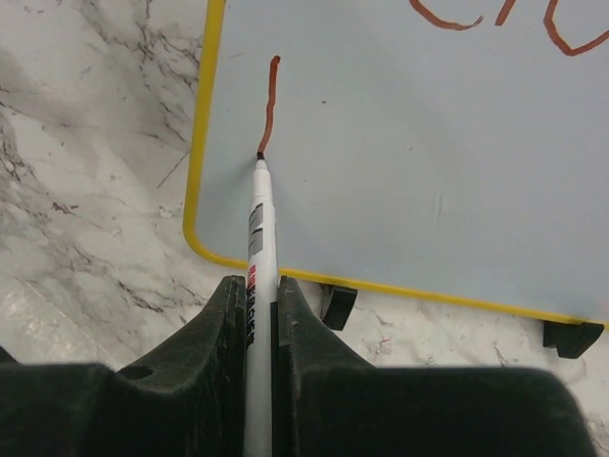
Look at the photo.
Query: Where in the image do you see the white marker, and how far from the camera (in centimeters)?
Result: [259, 229], 15.7 cm
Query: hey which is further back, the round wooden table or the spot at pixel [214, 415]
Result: I don't see a round wooden table.
